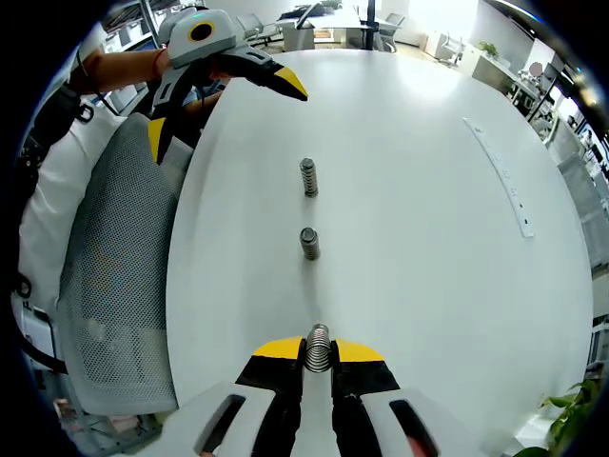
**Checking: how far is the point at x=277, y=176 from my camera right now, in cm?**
25.6 centimeters

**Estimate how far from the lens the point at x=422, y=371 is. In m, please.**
0.167 meters

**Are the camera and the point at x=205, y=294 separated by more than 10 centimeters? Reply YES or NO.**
YES

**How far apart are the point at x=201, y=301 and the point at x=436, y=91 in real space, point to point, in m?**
0.662 meters

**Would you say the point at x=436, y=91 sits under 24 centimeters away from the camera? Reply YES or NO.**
NO

